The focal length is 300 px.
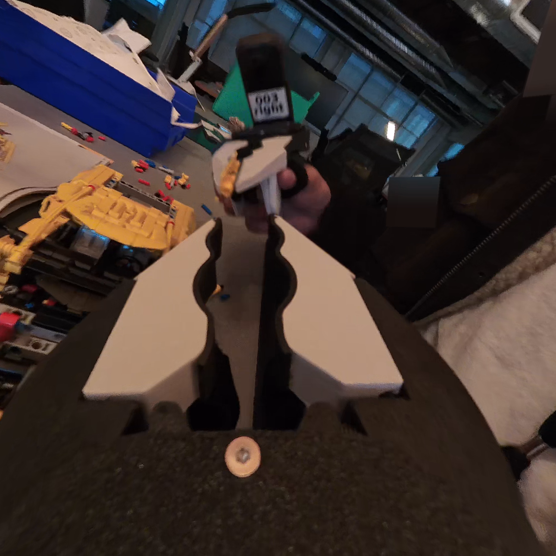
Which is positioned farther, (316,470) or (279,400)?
(279,400)

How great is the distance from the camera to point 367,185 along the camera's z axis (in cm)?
128.4

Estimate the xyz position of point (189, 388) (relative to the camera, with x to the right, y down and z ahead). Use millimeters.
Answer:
(-21, 25, 71)

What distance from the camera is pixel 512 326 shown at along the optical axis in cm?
25.9

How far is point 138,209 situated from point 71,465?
203 mm

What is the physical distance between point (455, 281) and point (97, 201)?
1.048 feet

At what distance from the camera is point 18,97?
14.81 inches

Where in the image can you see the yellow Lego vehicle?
[93,230]

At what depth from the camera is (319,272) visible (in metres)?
0.099

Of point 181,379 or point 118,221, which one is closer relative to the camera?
point 181,379

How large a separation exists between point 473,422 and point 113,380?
74 mm

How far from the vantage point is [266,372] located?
0.263 meters

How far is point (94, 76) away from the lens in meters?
0.397

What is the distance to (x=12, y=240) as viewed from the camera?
16.5cm

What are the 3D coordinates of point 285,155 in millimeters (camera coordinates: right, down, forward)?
(5, -99, 231)

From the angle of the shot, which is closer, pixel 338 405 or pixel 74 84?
pixel 338 405

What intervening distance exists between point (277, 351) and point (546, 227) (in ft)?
0.788

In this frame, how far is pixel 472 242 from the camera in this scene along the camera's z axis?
1.018ft
